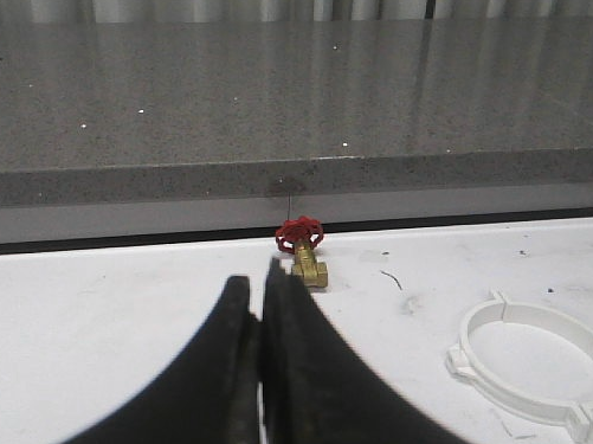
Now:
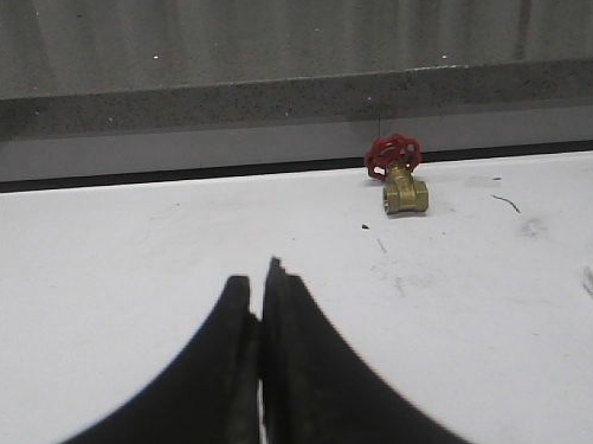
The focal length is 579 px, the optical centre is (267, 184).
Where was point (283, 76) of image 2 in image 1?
[204, 159]
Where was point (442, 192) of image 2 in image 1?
[339, 266]
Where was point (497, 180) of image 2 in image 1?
[386, 255]
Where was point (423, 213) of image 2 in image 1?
[323, 289]
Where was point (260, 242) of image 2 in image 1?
[184, 317]
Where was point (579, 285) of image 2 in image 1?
[442, 364]
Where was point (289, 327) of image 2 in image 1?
on the gripper
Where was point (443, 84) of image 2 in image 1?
[343, 171]
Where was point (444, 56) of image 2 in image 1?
[345, 143]
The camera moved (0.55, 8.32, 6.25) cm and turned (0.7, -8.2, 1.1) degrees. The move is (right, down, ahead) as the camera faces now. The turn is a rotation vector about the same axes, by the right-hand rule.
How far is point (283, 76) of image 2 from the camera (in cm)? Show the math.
In image 1: (204, 159)
Lens distortion: small
Corrected for the turn = (204, 159) rotated by (-0.7, 8.2, -1.1) degrees = (287, 167)
Shift in y = 167 - 76 = 91 px
Pixels from centre = 167 - 184 = -17 px
Depth = (focal length · move down - pixels from centre · move ahead) / shift = (579 · 8.32 - (-17) · 6.25) / 91 = (4817.28 - (-106.25)) / 91 = 4923.53 / 91 = 54.1 cm
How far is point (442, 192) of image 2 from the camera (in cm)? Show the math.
In image 1: (339, 266)
Lens distortion: small
Corrected for the turn = (339, 266) rotated by (-0.7, 8.2, -1.1) degrees = (427, 273)
Shift in y = 273 - 192 = 81 px
Pixels from centre = 273 - 184 = 89 px
Depth = (focal length · move down - pixels from centre · move ahead) / shift = (579 · 8.32 - 89 · 6.25) / 81 = (4817.28 - 556.25) / 81 = 4261.03 / 81 = 52.6 cm
